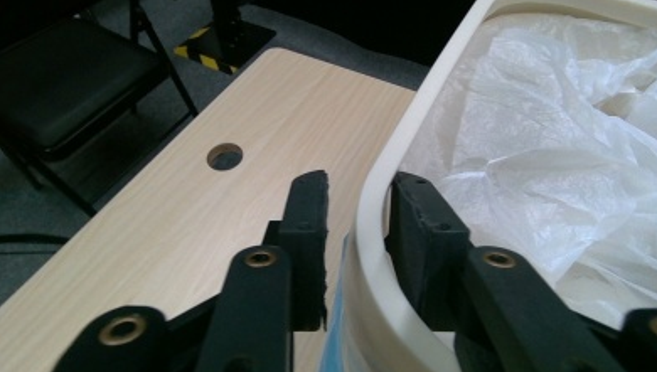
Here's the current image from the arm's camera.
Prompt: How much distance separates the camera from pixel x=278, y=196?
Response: Approx. 46.1 cm.

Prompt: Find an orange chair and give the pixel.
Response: Not found.

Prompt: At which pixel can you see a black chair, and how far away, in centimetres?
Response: x=54, y=85, 88.6 cm

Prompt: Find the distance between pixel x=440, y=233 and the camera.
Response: Approx. 7.5 cm.

